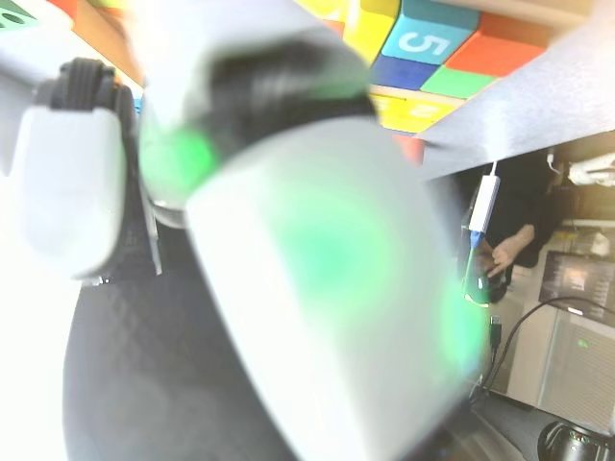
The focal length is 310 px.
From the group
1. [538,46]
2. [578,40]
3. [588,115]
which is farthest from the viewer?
[588,115]

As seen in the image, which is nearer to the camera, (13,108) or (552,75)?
(552,75)

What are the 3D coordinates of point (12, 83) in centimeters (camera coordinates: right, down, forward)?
(-31.7, -17.5, 29.9)

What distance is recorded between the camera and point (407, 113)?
0.208 m

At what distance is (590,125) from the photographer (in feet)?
0.864

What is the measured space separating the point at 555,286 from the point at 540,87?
2242 millimetres

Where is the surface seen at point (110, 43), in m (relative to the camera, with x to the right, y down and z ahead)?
(-0.137, -0.140, 0.198)

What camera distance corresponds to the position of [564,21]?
0.347ft

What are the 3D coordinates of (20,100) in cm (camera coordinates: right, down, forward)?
(-31.6, -16.1, 31.0)

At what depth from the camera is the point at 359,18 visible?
11.3 centimetres

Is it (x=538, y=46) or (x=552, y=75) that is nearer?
(x=538, y=46)

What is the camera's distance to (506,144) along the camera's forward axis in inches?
14.23

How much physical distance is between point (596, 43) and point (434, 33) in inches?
4.65

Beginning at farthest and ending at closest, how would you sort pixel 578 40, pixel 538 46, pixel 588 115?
pixel 588 115
pixel 578 40
pixel 538 46

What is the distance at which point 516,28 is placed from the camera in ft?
0.362

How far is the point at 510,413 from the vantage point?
470mm

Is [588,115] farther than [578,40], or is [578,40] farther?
[588,115]

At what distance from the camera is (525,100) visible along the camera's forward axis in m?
0.238

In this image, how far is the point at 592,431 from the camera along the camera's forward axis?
0.380 meters

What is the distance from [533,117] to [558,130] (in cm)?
4.6

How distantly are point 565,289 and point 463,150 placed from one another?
6.645 feet

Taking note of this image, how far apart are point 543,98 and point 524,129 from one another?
0.263 feet
